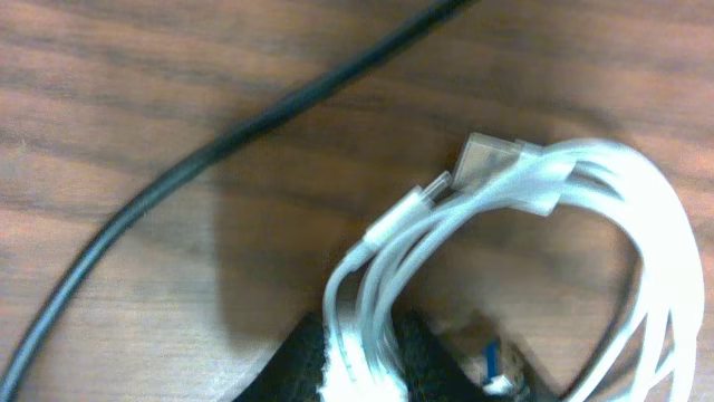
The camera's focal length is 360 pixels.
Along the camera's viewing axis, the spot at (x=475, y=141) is 9.1 centimeters out.
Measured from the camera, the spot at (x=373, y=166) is 9.0 centimeters away.
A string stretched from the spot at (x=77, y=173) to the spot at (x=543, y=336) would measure 12.9 centimeters.
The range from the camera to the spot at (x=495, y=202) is 9.3 centimeters.
